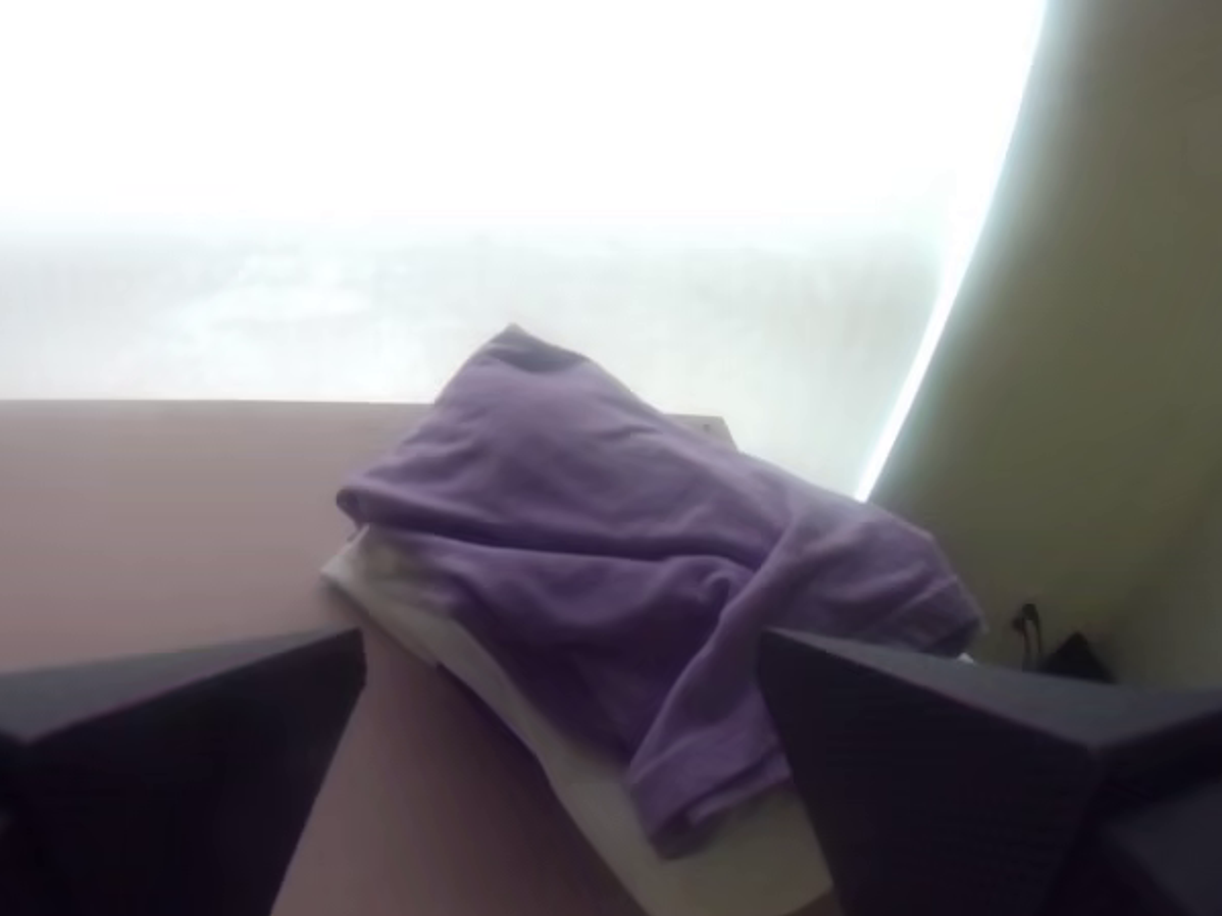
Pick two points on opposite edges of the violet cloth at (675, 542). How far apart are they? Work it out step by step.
Physical size ≈ 14.8 cm
Endpoints: (521, 686), (761, 462)
Apparent size = √((761 − 521)² + (686 − 462)²) = 328 px
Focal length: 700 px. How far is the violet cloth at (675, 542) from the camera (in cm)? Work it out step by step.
Depth = focal length × physical size ÷ apparent size = 700 × 14.8 ÷ 328 = 31.6 cm
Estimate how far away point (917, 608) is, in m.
0.259
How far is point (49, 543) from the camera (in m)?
0.414
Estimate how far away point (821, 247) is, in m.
0.684
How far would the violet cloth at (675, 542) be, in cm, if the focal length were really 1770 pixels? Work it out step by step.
Depth = focal length × physical size ÷ apparent size = 1770 × 14.8 ÷ 328 = 79.9 cm
